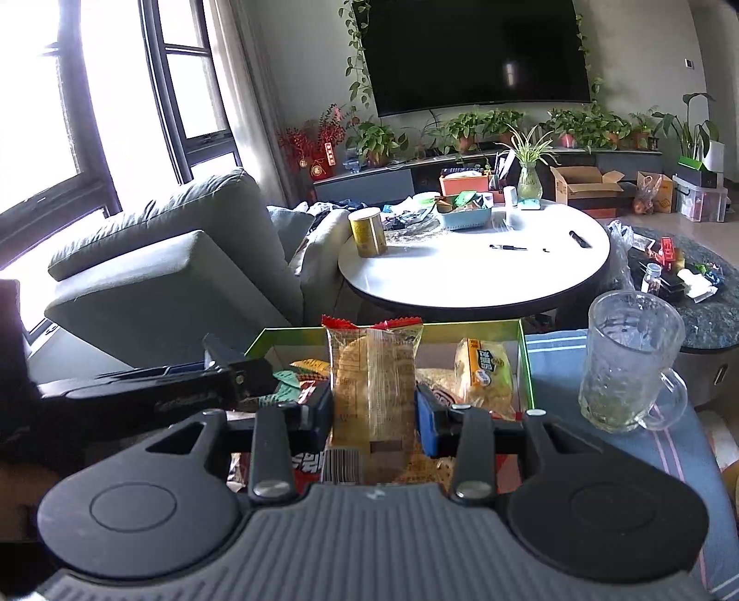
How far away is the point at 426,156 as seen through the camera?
7.141ft

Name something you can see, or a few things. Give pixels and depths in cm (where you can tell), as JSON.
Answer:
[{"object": "glass mug", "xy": [628, 365]}, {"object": "box", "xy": [524, 356], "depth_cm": 25.7}]

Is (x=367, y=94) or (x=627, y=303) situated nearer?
(x=627, y=303)

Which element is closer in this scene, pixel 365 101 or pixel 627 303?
pixel 627 303

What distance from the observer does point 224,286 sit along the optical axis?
0.493m

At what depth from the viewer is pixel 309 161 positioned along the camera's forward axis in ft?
7.063

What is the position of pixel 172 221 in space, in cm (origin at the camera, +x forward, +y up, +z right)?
(48.7, 14.3, -33.3)

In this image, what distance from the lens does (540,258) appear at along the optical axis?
2.319 ft

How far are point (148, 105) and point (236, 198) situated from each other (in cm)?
150.0

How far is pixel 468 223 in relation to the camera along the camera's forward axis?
2.995 ft

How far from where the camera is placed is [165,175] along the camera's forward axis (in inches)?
57.58

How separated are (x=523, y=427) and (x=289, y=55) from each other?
2.655 m

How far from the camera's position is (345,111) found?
2084mm

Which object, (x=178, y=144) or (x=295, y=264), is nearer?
(x=295, y=264)

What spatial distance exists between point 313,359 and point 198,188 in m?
0.360

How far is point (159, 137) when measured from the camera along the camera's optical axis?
54.61 inches

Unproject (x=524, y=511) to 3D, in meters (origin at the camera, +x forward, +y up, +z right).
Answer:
(0.047, -0.035, 0.026)

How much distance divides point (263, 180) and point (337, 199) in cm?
52.4
